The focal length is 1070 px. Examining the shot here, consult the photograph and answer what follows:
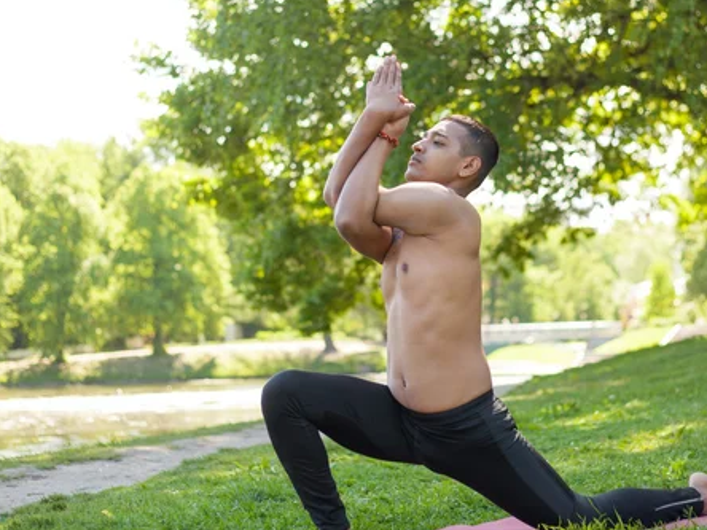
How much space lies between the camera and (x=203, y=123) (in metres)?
21.1

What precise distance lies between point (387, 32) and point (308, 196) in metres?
5.73

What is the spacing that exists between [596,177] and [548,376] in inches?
157

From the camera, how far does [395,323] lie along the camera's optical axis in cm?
445

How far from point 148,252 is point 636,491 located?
129ft

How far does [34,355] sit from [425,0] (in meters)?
23.4

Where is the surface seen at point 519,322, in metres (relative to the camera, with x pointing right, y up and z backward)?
(11.80, -4.06, -75.52)

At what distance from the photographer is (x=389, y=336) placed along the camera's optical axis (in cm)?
444

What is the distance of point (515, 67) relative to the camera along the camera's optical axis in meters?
18.3

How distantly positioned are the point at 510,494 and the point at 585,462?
3.03 meters

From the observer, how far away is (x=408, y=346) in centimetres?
438

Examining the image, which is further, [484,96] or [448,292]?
[484,96]

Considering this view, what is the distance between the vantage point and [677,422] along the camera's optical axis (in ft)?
29.8

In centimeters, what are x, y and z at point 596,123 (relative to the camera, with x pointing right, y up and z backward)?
(467, 273, -2041)

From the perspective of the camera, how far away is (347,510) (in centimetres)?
592

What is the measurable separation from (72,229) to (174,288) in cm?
633

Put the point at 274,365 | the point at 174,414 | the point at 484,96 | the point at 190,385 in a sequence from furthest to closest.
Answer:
the point at 274,365, the point at 190,385, the point at 174,414, the point at 484,96

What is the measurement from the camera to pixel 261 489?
256 inches

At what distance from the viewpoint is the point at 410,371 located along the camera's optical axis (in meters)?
4.39

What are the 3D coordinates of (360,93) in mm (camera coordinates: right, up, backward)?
(114, 2733, -16954)

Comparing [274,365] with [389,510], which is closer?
[389,510]

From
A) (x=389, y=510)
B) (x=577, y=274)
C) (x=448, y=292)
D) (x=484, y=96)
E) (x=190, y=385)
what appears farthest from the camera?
(x=577, y=274)

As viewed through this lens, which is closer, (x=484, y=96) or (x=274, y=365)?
(x=484, y=96)
